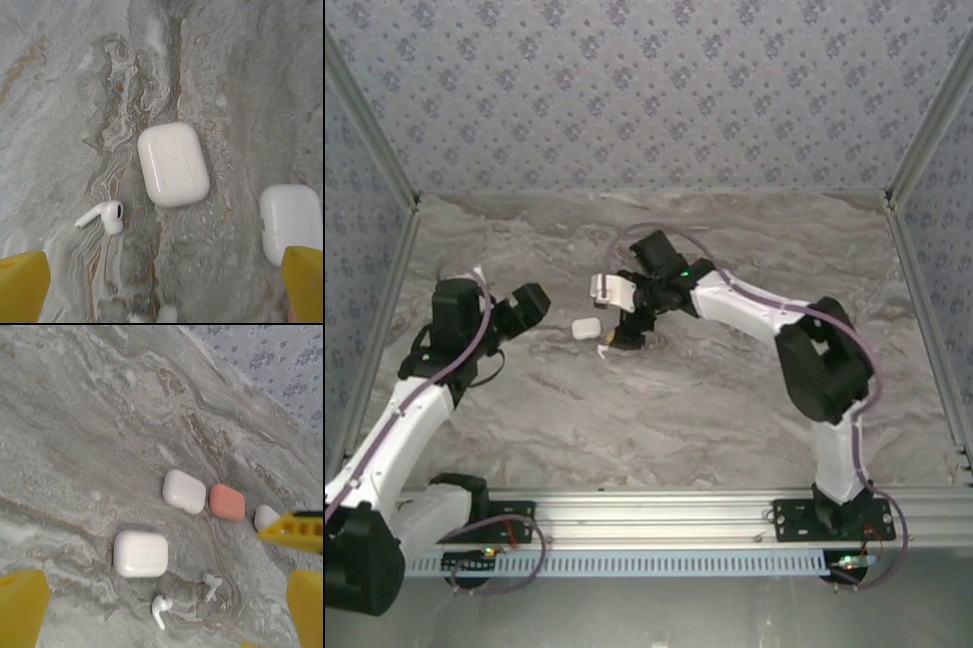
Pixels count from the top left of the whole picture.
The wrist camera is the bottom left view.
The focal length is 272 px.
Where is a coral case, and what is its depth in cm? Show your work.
Position in the image: (227, 502)
Edge pixels: (223, 518), (231, 488)
Size in the image = sqrt((231 - 223)^2 + (518 - 488)^2) = 31 px
Real size: about 4.3 cm
Distance from the camera = focal length * real size / size in the image = 272 * 4.3 / 31 = 37.7 cm
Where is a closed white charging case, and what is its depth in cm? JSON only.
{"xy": [139, 553], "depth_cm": 26.1}
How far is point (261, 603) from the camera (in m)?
0.372
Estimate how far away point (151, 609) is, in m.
0.274
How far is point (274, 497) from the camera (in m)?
0.469
